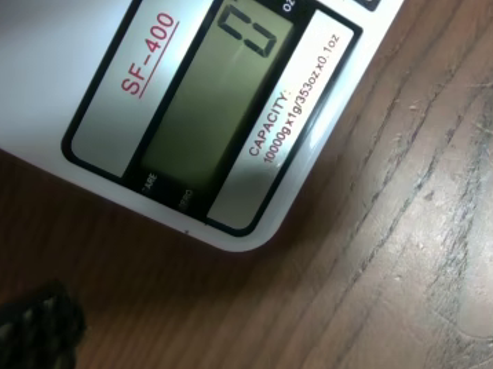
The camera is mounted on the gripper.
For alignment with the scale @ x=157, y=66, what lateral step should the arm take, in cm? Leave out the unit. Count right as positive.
-3.4
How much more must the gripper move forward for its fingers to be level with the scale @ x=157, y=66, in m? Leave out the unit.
0.043
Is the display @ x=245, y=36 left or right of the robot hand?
left
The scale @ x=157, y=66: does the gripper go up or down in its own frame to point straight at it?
up
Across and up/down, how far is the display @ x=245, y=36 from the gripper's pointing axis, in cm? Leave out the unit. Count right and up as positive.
[-1.2, 4.8]
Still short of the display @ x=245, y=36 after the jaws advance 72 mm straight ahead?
No.
